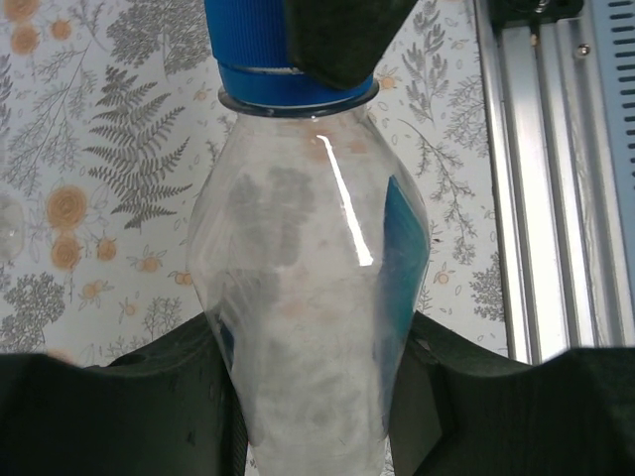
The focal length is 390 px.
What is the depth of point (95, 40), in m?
0.366
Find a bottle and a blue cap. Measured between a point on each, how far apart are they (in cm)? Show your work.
Bottle: at (310, 240), depth ≈ 7.2 cm
Blue cap: at (248, 29), depth ≈ 6.1 cm
Offset across the image ≈ 3.5 cm
Depth offset = 7.2 − 6.1 = 1.1 cm
Distance = √(offset across the image² + depth offset²) = √(3.5² + 1.1²) = 3.7 cm
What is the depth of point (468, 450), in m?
0.059
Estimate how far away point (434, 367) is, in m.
0.070
